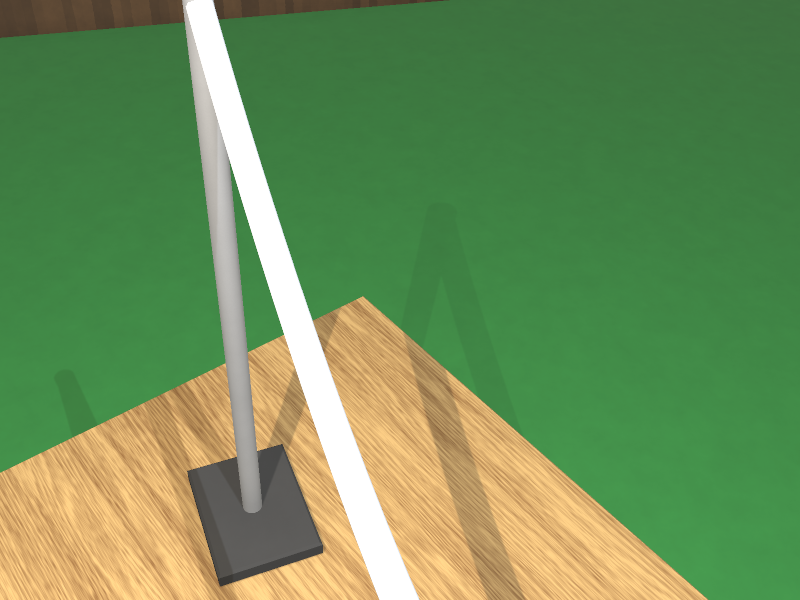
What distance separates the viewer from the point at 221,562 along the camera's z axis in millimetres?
666

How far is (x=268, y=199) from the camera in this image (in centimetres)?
40.4

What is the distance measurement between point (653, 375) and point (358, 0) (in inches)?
77.67

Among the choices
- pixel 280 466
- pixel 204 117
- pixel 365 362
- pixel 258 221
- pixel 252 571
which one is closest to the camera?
pixel 258 221

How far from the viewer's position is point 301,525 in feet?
2.27

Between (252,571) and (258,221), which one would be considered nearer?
(258,221)

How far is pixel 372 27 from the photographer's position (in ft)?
10.43

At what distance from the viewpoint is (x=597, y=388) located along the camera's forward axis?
190.0 cm

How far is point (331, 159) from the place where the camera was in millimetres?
2523

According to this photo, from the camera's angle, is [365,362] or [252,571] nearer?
[252,571]

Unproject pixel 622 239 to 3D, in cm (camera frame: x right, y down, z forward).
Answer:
(57.3, -15.6, 230.1)

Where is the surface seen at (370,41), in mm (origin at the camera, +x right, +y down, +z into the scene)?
(-102, -895, 3094)

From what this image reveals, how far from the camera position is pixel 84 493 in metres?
0.72

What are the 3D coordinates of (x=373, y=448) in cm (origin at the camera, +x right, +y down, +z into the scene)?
(-2.3, 12.8, 77.2)

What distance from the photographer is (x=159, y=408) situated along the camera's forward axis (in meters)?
0.80

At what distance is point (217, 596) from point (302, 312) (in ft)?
1.19

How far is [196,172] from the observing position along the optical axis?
2444mm

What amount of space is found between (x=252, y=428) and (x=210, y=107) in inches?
10.19

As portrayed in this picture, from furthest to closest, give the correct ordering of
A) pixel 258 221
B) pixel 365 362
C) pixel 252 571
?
pixel 365 362, pixel 252 571, pixel 258 221

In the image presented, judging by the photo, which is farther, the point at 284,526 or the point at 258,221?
the point at 284,526

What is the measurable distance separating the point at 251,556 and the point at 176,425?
6.37 inches

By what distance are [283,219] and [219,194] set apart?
181.7 cm

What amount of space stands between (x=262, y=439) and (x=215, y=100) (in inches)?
16.40
